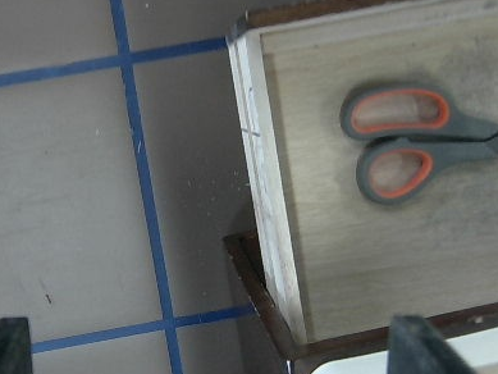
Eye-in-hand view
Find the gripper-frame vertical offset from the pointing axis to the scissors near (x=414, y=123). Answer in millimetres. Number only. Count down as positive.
-25

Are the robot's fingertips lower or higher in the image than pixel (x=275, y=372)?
higher

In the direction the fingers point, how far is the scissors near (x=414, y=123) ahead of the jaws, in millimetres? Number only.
240

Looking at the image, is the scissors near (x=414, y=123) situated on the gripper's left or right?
right

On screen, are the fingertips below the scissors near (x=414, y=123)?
yes

